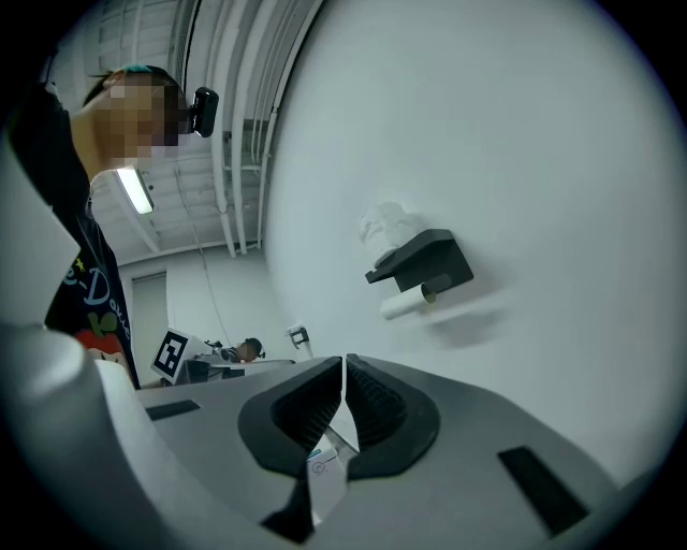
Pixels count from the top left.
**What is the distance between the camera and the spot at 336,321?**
0.7 meters, roughly.

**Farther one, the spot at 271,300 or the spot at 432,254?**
Farther: the spot at 271,300

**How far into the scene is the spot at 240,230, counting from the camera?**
Estimated at 1.9 meters.

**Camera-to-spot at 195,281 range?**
About 1.9 meters.

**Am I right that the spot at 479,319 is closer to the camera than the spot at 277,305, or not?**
Yep.

